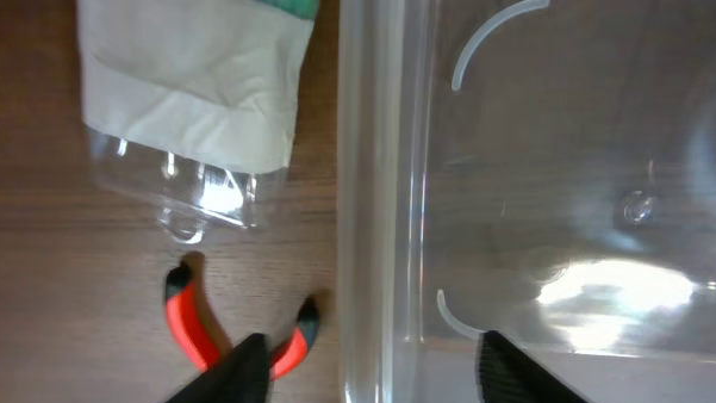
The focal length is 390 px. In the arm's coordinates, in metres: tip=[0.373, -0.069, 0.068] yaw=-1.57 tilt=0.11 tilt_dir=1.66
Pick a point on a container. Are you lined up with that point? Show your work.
Container: pixel (549, 124)
Spot straight below the gripper: (396, 212)
Offset right in the image ≈ 0.055 m
Offset up in the image ≈ 0.040 m
Image right, in the arm's axes = (cos(yaw), sin(yaw)) = (cos(-1.57), sin(-1.57)) = (0.001, -1.000)
Image up, in the arm's axes = (-sin(yaw), cos(yaw)) = (1.000, 0.001)
Move = offset right * image right + offset up * image up = 0.055 * (0.001, -1.000) + 0.040 * (1.000, 0.001) = (0.040, -0.055) m
Target = tip + move = (0.373, -0.069) + (0.040, -0.055) = (0.413, -0.124) m
Length of the move = sqrt(0.040^2 + (-0.055)^2) = 0.068 m
Lined up (within 0.02 m)? 0.068 >= 0.02, so no
